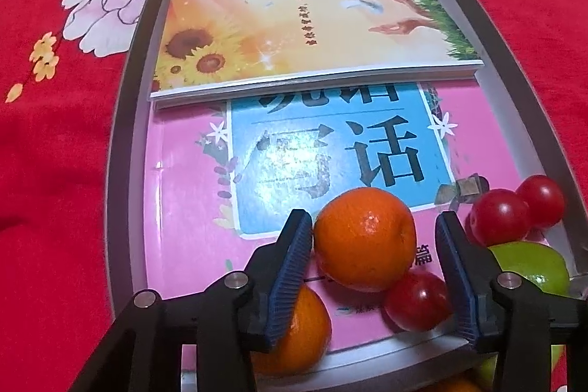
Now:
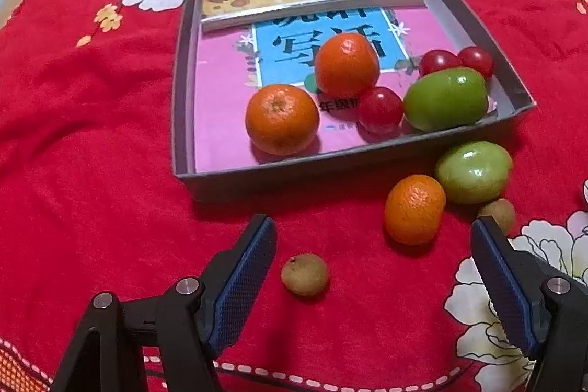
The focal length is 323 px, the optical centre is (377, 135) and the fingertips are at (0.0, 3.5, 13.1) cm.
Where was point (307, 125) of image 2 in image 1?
[313, 349]
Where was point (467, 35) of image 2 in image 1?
[532, 145]
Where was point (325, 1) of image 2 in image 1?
[339, 74]
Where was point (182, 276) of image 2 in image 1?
out of view
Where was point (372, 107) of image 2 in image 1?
[409, 309]
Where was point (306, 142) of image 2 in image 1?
[310, 369]
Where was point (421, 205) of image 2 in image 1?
out of view
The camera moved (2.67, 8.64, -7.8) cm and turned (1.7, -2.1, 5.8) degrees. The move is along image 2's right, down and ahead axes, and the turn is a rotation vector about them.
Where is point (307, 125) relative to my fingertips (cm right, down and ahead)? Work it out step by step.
Match in image 1: (313, 349)
Lens distortion: too large to triangulate
Estimated depth ≈ 16.9 cm
Right of the camera = (x - centre x) * depth / focal length = (307 - 377) * 16.9 / 323 = -3.7 cm
Down from the camera = (y - centre y) * depth / focal length = (125 - 135) * 16.9 / 323 = -0.5 cm
From the fingertips = (right, down, depth) - fingertips = (-3.7, -0.5, 16.9) - (0.0, 3.5, 13.1) = (-3.7, -4.0, 3.8) cm
Is that point where the fingertips would close? no
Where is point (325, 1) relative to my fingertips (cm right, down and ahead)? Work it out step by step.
Match in image 1: (339, 74)
Lens distortion: too large to triangulate
Estimated depth ≈ 25.1 cm
Right of the camera ≈ -4.3 cm
Down from the camera ≈ -11.2 cm
From the fingertips = (right, down, depth) - fingertips = (-4.3, -11.2, 25.1) - (0.0, 3.5, 13.1) = (-4.3, -14.7, 12.0) cm
Is that point where the fingertips would close? no
